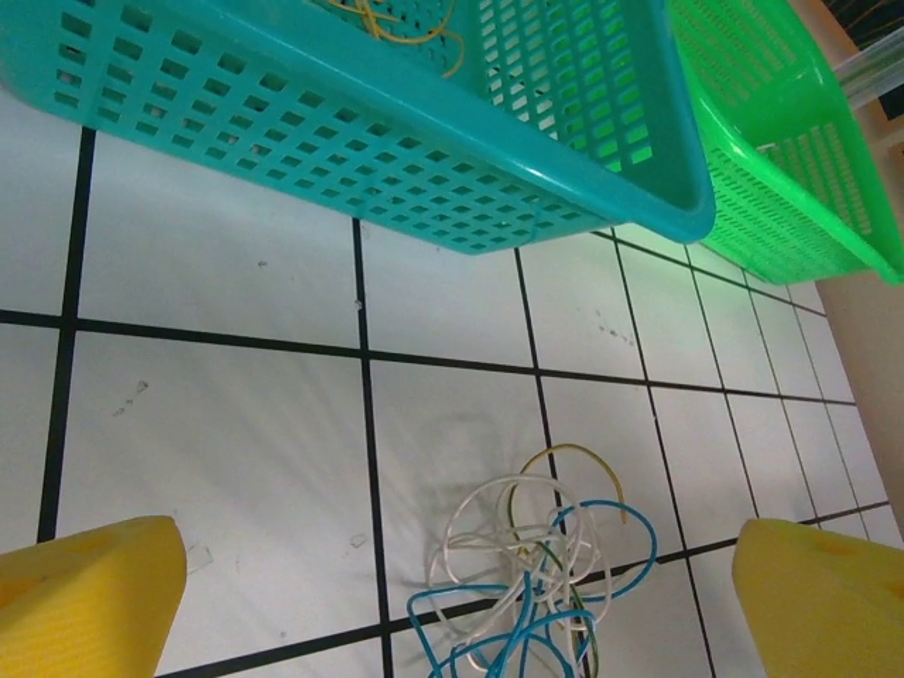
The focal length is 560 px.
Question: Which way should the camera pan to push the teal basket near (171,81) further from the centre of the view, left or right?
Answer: Right

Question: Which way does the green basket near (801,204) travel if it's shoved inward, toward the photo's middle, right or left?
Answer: Left

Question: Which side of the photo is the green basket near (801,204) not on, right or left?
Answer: Left

